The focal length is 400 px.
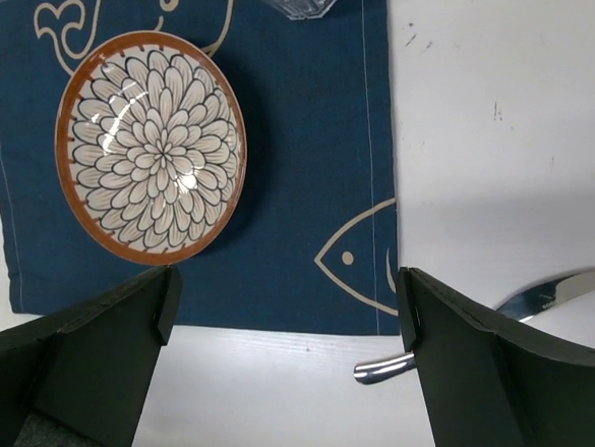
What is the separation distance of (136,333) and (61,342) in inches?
1.46

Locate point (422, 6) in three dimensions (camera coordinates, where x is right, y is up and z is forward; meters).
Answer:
(0.096, 0.167, 0.303)

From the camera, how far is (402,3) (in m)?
0.308

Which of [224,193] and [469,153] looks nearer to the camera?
[469,153]

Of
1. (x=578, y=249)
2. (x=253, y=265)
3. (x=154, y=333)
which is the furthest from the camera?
(x=253, y=265)

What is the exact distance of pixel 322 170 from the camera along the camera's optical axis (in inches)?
13.56

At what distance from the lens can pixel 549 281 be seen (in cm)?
30.3

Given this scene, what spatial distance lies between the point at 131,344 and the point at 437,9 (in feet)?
1.023

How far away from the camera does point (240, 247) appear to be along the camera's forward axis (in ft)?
1.243

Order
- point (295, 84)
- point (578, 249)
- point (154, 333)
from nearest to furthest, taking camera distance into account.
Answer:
point (154, 333) → point (578, 249) → point (295, 84)

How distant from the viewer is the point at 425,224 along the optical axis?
32.7 centimetres

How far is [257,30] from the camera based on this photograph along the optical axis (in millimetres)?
345

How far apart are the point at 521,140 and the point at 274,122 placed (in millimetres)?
199

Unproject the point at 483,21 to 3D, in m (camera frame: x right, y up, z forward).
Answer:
(0.138, 0.149, 0.292)

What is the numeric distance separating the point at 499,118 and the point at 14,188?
0.507 meters

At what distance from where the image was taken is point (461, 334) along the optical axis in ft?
0.309

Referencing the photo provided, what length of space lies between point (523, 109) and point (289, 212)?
0.202 m

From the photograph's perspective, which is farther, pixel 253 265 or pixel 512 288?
pixel 253 265

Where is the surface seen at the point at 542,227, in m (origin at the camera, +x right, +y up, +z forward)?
(0.187, -0.003, 0.299)

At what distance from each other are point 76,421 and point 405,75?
30.8 cm

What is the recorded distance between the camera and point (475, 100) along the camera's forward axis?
30.1cm

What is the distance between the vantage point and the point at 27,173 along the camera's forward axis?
0.450 meters

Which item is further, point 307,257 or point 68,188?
point 68,188
